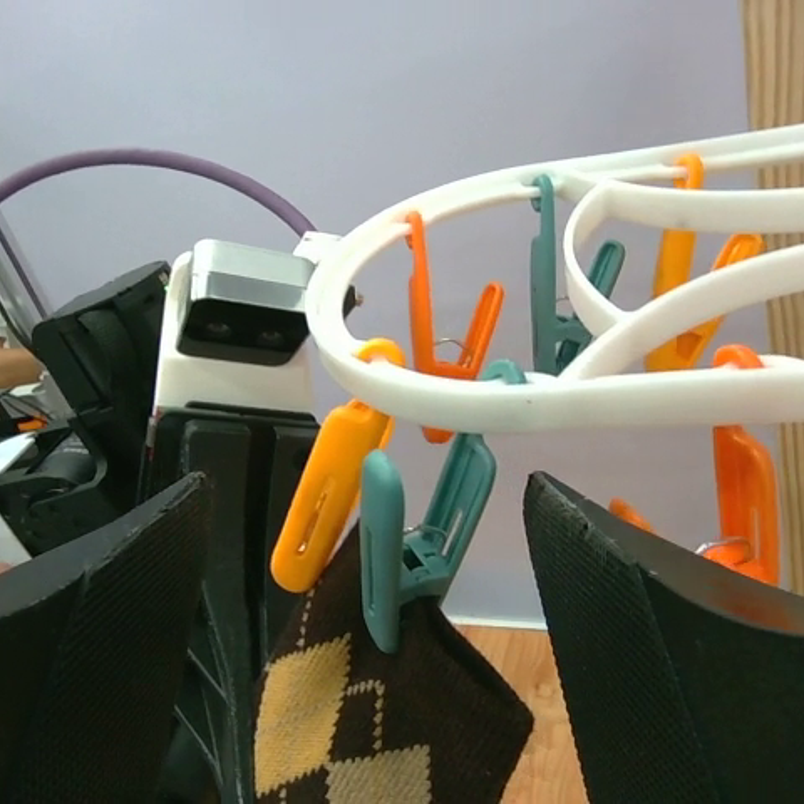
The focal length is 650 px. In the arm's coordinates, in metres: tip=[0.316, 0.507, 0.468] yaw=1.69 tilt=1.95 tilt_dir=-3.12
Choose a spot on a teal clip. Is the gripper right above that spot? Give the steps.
Teal clip: pixel (406, 565)
Where the gripper would land: (398, 582)
Gap right in the picture ~ 0.002 m
Gap up in the picture ~ 0.004 m
Picture right, in the arm's axes = (cos(yaw), sin(yaw)) = (cos(1.69), sin(1.69)) = (-0.119, 0.993)
Picture up, in the arm's axes = (-sin(yaw), cos(yaw)) = (-0.993, -0.119)
Move = gap right * picture right + gap up * picture up = 0.002 * (-0.119, 0.993) + 0.004 * (-0.993, -0.119) = (-0.004, 0.002) m
Target = tip + move = (0.316, 0.507) + (-0.004, 0.002) = (0.312, 0.509) m
Distance to move = sqrt((-0.004)**2 + 0.002**2) = 0.004 m
Lined up (within 0.02 m)? 0.004 < 0.02, so yes
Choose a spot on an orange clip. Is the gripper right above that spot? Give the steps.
Orange clip: pixel (354, 431)
Where the gripper would land: (398, 582)
Gap right in the picture ~ -0.003 m
Gap up in the picture ~ 0.017 m
Picture right, in the arm's axes = (cos(yaw), sin(yaw)) = (cos(1.69), sin(1.69)) = (-0.119, 0.993)
Picture up, in the arm's axes = (-sin(yaw), cos(yaw)) = (-0.993, -0.119)
Move = gap right * picture right + gap up * picture up = -0.003 * (-0.119, 0.993) + 0.017 * (-0.993, -0.119) = (-0.017, -0.005) m
Target = tip + move = (0.316, 0.507) + (-0.017, -0.005) = (0.299, 0.502) m
Distance to move = sqrt((-0.017)**2 + (-0.005)**2) = 0.018 m
Lined up (within 0.02 m)? 0.018 < 0.02, so yes
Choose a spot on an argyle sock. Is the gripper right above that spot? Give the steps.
Argyle sock: pixel (421, 724)
Where the gripper would land: (398, 582)
Gap right in the picture ~ -0.002 m
Gap up in the picture ~ -0.018 m
Picture right, in the arm's axes = (cos(yaw), sin(yaw)) = (cos(1.69), sin(1.69)) = (-0.119, 0.993)
Picture up, in the arm's axes = (-sin(yaw), cos(yaw)) = (-0.993, -0.119)
Move = gap right * picture right + gap up * picture up = -0.002 * (-0.119, 0.993) + (-0.018) * (-0.993, -0.119) = (0.018, 0.000) m
Target = tip + move = (0.316, 0.507) + (0.018, 0.000) = (0.334, 0.507) m
Distance to move = sqrt(0.018**2 + 0.000**2) = 0.018 m
Lined up (within 0.02 m)? 0.018 < 0.02, so yes
